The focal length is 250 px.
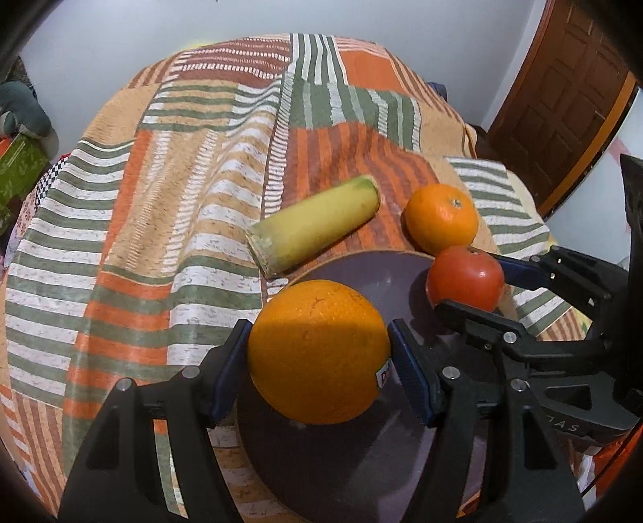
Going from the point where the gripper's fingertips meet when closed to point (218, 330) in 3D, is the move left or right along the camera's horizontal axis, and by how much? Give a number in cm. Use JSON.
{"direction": "left", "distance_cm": 6.1}

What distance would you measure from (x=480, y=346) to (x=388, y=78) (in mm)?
462

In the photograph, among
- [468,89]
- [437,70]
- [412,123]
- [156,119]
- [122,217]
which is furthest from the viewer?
[468,89]

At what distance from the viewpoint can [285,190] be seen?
20.5cm

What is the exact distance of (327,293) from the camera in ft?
0.321

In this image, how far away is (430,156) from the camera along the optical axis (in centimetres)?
26.8

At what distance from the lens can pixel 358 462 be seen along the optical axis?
107mm

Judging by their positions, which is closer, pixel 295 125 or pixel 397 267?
pixel 397 267

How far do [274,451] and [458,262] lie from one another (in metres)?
0.146

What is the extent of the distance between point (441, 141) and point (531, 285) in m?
0.312

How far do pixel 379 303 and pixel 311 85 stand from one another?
317 mm

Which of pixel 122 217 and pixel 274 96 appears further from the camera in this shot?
pixel 274 96

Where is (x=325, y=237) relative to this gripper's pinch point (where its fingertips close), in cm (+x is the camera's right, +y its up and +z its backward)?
(0.3, 5.0, -3.9)

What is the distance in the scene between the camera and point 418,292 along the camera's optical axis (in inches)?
6.45

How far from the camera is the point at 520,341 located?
0.080 m

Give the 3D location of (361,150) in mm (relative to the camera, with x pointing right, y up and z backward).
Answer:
(43, 119, -250)

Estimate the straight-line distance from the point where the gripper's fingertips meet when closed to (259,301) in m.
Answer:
0.052

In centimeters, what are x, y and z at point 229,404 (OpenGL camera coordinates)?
(-3.2, -5.1, -7.1)

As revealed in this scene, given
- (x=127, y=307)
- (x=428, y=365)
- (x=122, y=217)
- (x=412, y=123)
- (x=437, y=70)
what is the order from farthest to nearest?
(x=437, y=70)
(x=412, y=123)
(x=122, y=217)
(x=127, y=307)
(x=428, y=365)

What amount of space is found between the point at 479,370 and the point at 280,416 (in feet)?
0.453

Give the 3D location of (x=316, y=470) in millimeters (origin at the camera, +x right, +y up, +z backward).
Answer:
(-3, -117, -100)

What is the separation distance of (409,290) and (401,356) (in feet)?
0.267

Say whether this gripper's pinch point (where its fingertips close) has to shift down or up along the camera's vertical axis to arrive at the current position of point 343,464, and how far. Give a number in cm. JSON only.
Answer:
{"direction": "down", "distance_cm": 8.3}

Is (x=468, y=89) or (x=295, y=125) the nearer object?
(x=295, y=125)

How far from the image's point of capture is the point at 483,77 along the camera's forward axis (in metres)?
1.132

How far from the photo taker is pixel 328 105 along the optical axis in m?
0.279

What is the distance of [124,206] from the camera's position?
0.180 m
